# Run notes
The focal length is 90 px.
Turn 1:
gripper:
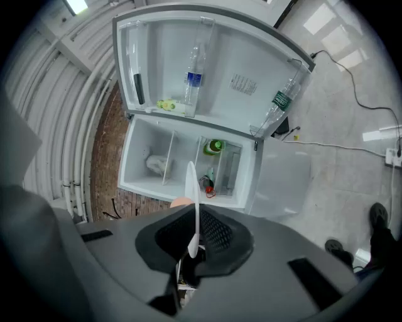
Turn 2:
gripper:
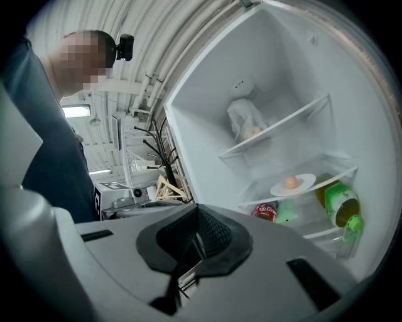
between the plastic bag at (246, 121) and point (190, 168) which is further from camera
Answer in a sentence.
I think the plastic bag at (246, 121).
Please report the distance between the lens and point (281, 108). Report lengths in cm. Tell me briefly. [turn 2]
About 36.9 centimeters.
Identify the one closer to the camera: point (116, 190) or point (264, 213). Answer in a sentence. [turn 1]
That's point (264, 213).
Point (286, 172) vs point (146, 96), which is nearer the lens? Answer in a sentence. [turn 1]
Point (146, 96) is in front.
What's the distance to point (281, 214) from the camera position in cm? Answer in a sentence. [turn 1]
That's 50.8 centimeters.
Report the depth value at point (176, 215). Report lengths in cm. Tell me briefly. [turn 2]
Roughly 7.9 centimeters from the viewpoint.
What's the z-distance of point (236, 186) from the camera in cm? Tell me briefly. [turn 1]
Close to 64.3 centimeters.
